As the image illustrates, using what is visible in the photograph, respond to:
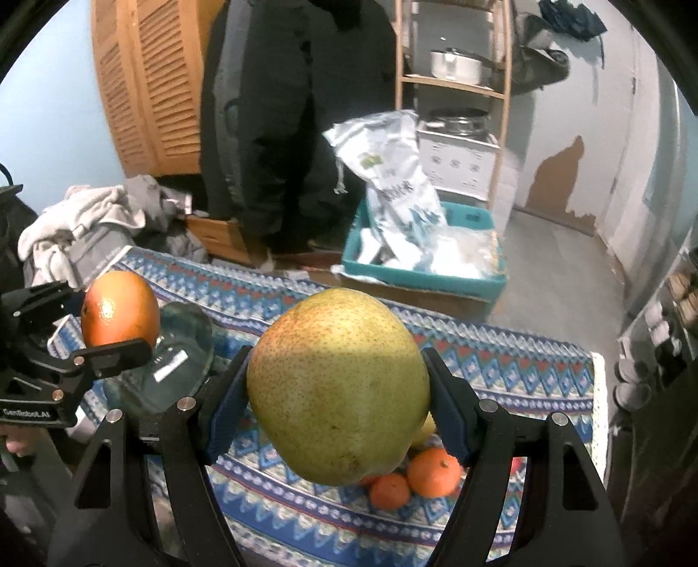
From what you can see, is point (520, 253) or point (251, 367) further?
point (520, 253)

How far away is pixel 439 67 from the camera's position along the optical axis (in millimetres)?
510

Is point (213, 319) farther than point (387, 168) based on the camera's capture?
No

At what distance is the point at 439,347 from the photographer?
369 millimetres

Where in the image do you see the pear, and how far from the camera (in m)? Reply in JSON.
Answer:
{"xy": [338, 386], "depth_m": 0.074}

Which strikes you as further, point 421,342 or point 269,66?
point 269,66

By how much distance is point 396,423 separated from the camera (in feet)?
0.249

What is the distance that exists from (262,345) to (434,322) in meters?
0.341

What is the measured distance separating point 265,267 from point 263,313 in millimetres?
677

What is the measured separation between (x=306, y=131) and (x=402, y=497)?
68.1 cm

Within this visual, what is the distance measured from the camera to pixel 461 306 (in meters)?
0.535

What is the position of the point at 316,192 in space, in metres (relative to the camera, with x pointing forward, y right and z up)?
(0.672, -0.056, 0.232)

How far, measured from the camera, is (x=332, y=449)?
0.069 m

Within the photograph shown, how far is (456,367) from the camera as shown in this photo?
353mm

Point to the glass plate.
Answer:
(175, 353)

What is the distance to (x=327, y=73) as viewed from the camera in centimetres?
45.9

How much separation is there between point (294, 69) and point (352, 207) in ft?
1.221

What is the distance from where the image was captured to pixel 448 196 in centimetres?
68.8

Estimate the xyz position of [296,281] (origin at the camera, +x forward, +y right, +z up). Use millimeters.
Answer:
(464, -71, 0)
